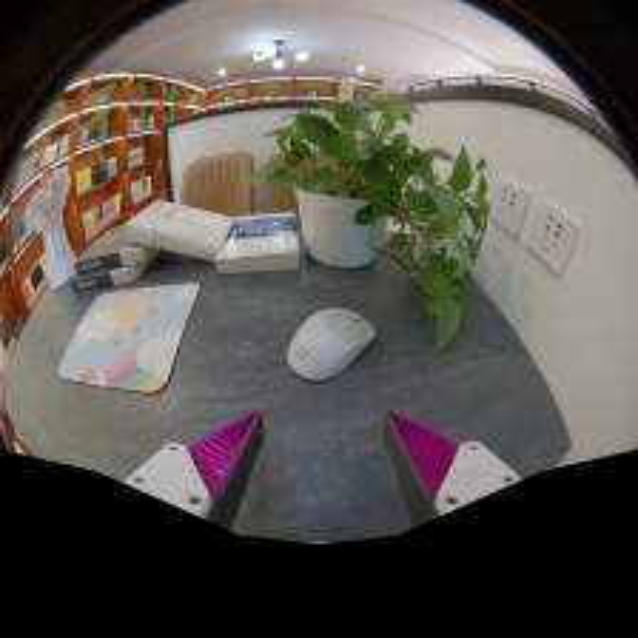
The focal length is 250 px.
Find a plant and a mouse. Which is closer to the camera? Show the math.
Plant: at (445, 254), depth ≈ 31.3 cm
Mouse: at (328, 340), depth ≈ 24.8 cm
Depths: 24.8 < 31.3
Answer: mouse
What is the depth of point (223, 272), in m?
0.391
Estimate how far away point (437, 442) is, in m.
0.104
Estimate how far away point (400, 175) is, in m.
0.263
